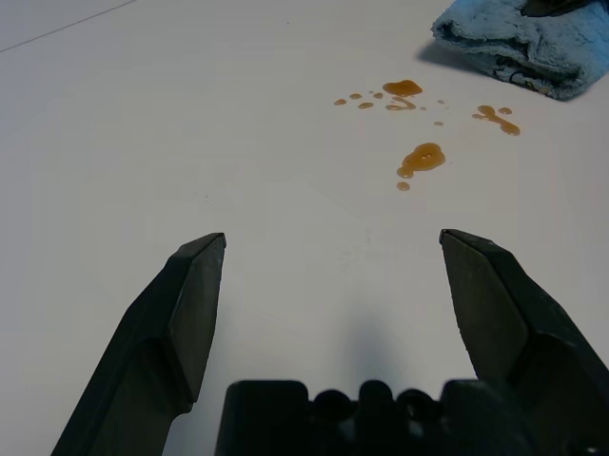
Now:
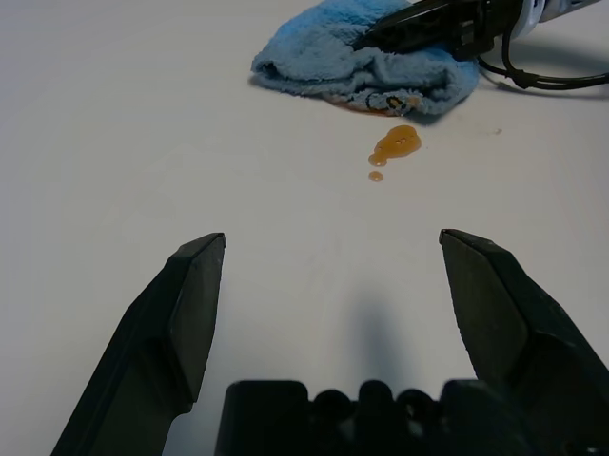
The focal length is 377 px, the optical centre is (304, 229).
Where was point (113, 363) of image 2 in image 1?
on the gripper
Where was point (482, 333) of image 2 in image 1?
on the gripper
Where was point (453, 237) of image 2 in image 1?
on the gripper
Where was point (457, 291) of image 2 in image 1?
on the gripper
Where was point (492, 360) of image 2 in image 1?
on the gripper
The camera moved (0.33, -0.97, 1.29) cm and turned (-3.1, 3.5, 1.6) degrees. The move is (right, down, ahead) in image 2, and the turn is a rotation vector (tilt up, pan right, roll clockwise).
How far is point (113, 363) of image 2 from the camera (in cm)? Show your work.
Match in image 1: it moves with the camera, so can't triangulate
Depth ≈ 7.1 cm
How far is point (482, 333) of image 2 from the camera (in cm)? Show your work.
Match in image 1: it moves with the camera, so can't triangulate
Depth ≈ 9.6 cm
